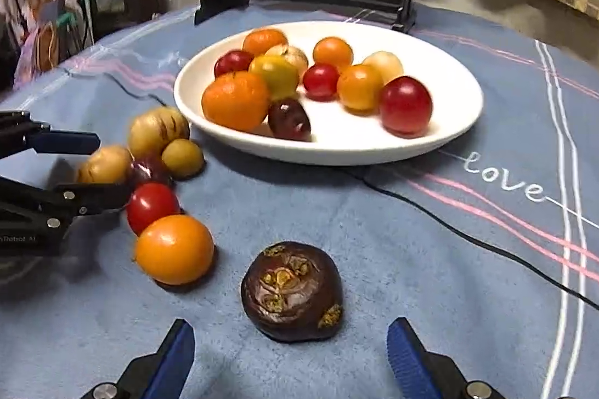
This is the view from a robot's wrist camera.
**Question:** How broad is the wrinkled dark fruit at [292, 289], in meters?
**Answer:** around 0.043 meters

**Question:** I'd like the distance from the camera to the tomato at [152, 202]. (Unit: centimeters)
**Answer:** around 17.3 centimeters

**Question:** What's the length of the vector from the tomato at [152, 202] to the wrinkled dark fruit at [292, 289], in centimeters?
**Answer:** around 9.4 centimeters

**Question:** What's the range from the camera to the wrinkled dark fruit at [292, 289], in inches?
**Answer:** around 5.4 inches

